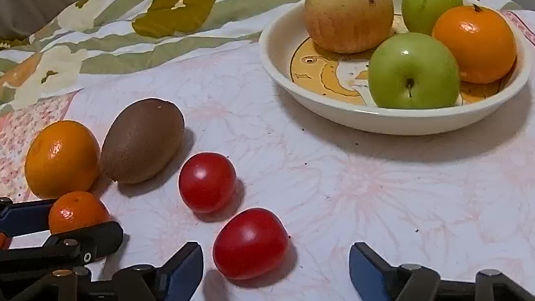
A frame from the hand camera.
To shift a zoomed-in viewing window from the red tomato at pixel x=253, y=243 over to the green apple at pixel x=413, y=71, would the window move left or right?

Right.

Dragging a cursor across the photo from the right edge to the left edge, which would it pass first, the green apple or the red tomato at pixel x=253, y=243?

The green apple.

